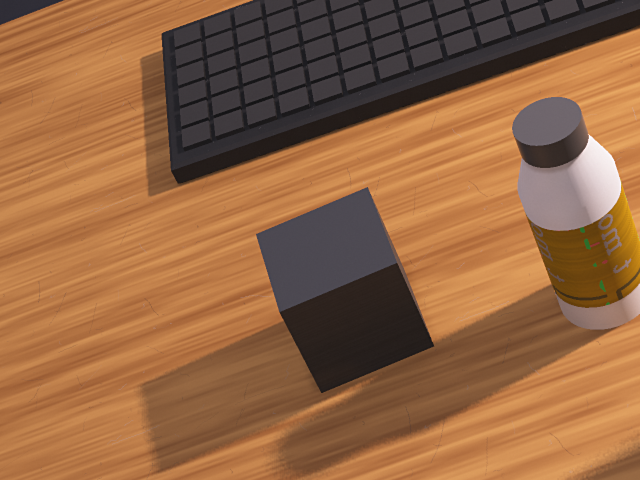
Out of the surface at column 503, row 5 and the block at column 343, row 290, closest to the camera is the block at column 343, row 290.
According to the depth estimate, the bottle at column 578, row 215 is 793 mm from the camera.
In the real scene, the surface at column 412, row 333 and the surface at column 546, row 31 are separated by 211 mm, point to point.
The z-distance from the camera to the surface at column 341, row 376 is 868 mm.
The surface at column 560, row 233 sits 801 mm from the camera.
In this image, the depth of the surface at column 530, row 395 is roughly 827 mm.
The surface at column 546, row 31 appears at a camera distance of 983 mm.
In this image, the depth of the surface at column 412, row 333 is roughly 860 mm.
